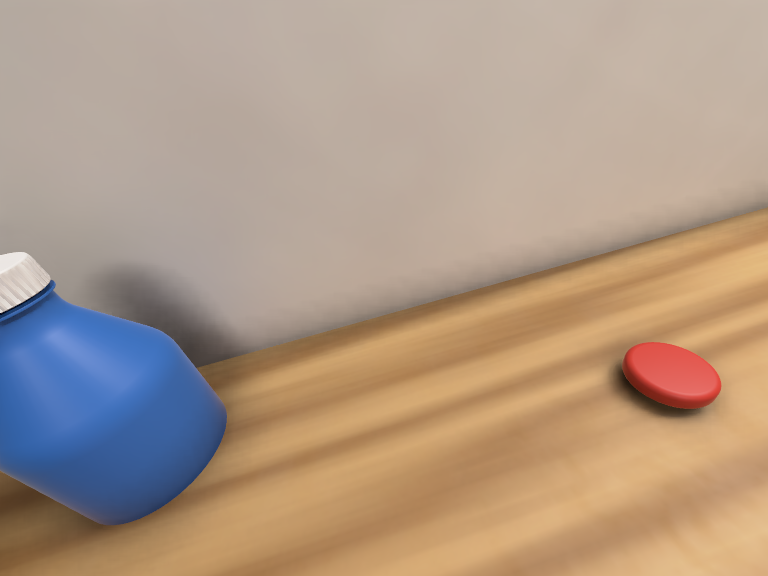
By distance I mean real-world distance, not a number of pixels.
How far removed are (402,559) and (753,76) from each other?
45.8cm

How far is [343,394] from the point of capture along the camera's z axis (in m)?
0.250

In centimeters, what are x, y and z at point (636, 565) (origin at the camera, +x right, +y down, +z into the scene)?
(11.7, 12.8, 14.4)

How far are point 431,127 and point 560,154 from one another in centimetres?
12.1

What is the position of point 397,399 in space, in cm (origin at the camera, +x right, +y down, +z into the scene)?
(1.0, 8.5, 23.7)

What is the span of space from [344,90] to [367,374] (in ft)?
0.698

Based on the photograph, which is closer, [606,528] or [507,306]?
[606,528]

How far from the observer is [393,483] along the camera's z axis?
190 millimetres

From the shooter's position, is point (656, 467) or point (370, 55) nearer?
point (656, 467)

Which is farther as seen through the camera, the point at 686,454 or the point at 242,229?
the point at 242,229

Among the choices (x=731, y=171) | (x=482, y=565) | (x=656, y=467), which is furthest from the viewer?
(x=731, y=171)

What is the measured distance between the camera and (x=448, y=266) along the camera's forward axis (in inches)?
12.01

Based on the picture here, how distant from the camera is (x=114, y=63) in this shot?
17.8cm

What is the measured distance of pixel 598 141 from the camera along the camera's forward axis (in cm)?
26.8

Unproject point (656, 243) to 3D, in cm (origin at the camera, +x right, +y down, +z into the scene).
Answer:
(29.7, -4.9, 33.9)

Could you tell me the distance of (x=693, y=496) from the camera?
0.160 m

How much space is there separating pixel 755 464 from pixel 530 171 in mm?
233

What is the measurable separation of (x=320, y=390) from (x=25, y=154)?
0.805 feet

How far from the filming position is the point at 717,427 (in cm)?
18.4

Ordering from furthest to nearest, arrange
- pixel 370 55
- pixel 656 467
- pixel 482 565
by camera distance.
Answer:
pixel 370 55 > pixel 656 467 > pixel 482 565

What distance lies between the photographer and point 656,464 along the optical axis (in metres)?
0.174

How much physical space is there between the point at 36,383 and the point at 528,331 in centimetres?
32.0

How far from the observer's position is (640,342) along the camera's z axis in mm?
241
